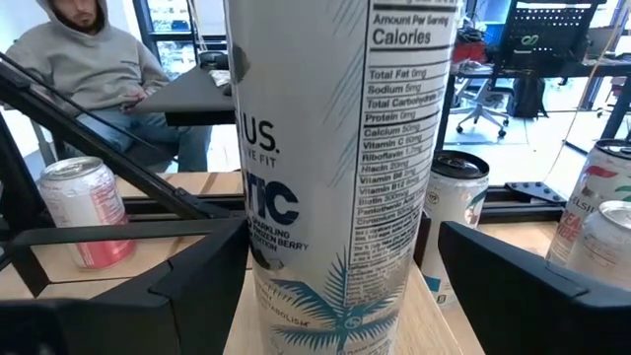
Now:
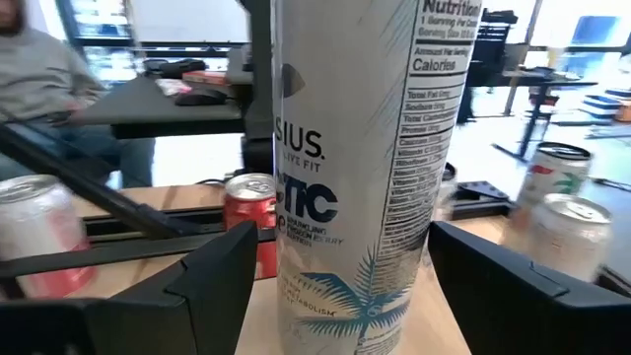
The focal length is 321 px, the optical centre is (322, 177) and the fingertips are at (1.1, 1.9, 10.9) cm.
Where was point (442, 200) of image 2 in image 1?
[469, 201]
